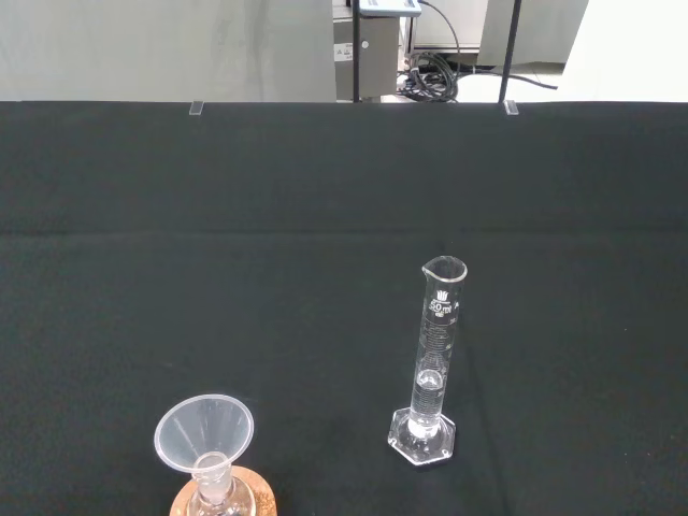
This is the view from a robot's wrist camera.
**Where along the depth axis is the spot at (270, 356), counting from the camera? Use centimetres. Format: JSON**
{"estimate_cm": 65.1}

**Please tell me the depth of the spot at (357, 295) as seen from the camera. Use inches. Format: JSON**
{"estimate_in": 28.4}

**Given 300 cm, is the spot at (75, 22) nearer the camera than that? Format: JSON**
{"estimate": true}

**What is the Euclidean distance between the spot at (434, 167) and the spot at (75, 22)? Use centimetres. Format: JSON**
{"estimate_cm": 142.4}

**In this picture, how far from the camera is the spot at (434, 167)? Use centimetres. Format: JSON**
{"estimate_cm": 92.2}

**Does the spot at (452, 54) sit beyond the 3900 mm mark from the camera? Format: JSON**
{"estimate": false}

